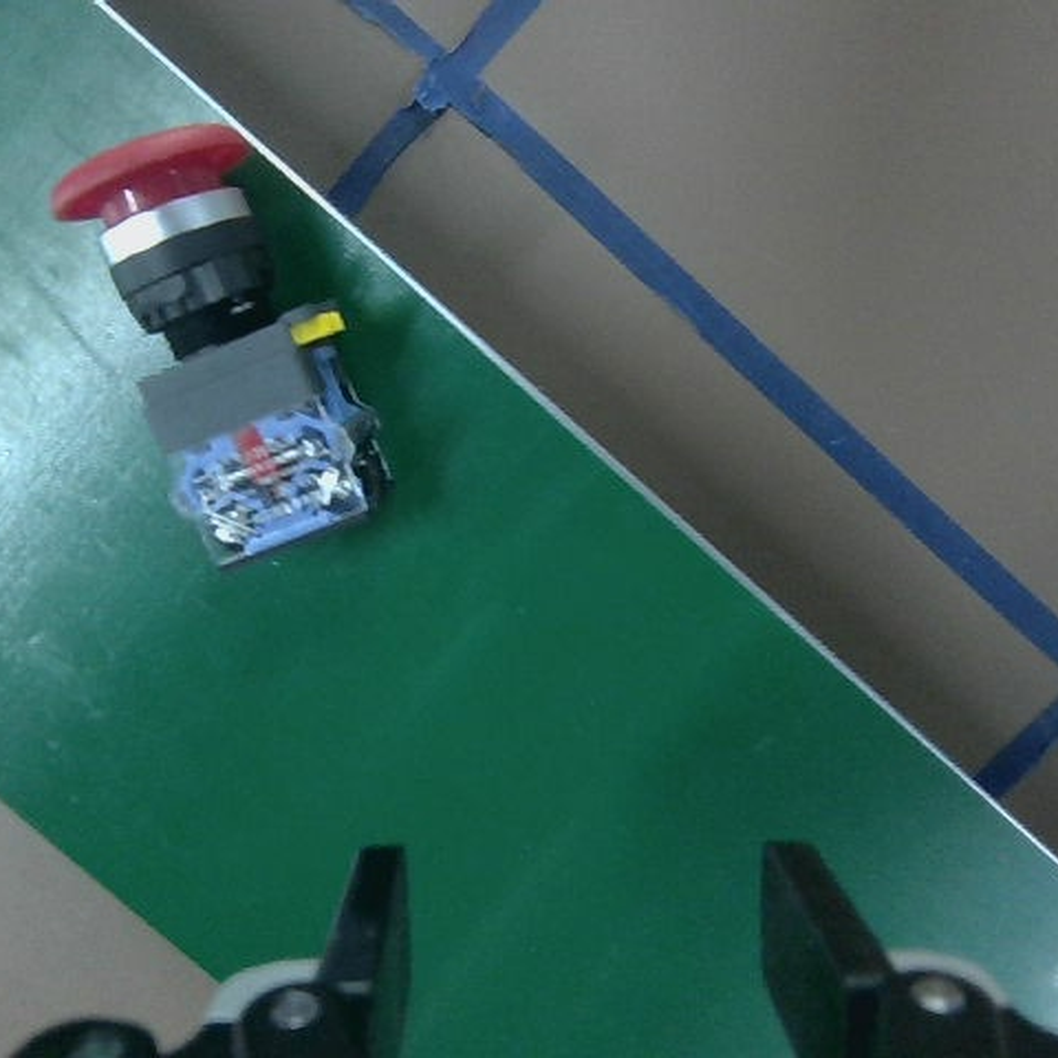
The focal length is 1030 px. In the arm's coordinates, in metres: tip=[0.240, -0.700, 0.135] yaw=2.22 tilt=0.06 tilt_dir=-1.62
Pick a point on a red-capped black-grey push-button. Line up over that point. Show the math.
Red-capped black-grey push-button: at (241, 389)
Spot straight below the gripper: (576, 769)
Error right in the picture ≈ -0.063 m
Error up in the picture ≈ 0.084 m
Picture right, in the arm's axes = (cos(yaw), sin(yaw)) = (cos(2.22), sin(2.22)) = (-0.605, 0.797)
Picture up, in the arm's axes = (-sin(yaw), cos(yaw)) = (-0.797, -0.605)
Move = error right × picture right + error up × picture up = -0.063 × (-0.605, 0.797) + 0.084 × (-0.797, -0.605) = (-0.029, -0.101) m
Goal = tip + move = (0.240, -0.700) + (-0.029, -0.101) = (0.211, -0.801) m
Length of the move = √((-0.029)² + (-0.101)²) = 0.105 m
Lined up before moving (within 0.02 m)? 0.105 ≥ 0.02, so no
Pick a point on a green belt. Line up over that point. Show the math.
Green belt: at (525, 706)
Spot straight below the gripper: (576, 769)
Error right in the picture ≈ -0.011 m
Error up in the picture ≈ 0.015 m
Picture right, in the arm's axes = (cos(yaw), sin(yaw)) = (cos(2.22), sin(2.22)) = (-0.605, 0.797)
Picture up, in the arm's axes = (-sin(yaw), cos(yaw)) = (-0.797, -0.605)
Move = error right × picture right + error up × picture up = -0.011 × (-0.605, 0.797) + 0.015 × (-0.797, -0.605) = (-0.005, -0.018) m
Goal = tip + move = (0.240, -0.700) + (-0.005, -0.018) = (0.235, -0.718) m
Length of the move = √((-0.005)² + (-0.018)²) = 0.019 m
Lined up before moving (within 0.02 m)? 0.019 < 0.02, so yes
